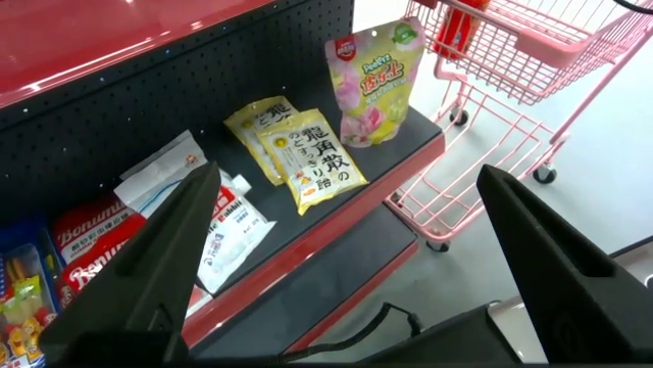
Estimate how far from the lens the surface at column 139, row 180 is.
Roughly 505 millimeters.
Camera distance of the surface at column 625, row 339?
Roughly 66 millimeters.
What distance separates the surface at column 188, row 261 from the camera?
Roughly 98 millimeters.
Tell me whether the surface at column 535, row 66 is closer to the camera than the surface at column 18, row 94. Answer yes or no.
No.
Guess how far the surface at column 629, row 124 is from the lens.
Roughly 1298 millimeters.
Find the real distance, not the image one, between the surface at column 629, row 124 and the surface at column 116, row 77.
Roughly 1698 millimeters.
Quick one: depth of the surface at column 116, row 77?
Roughly 467 millimeters.
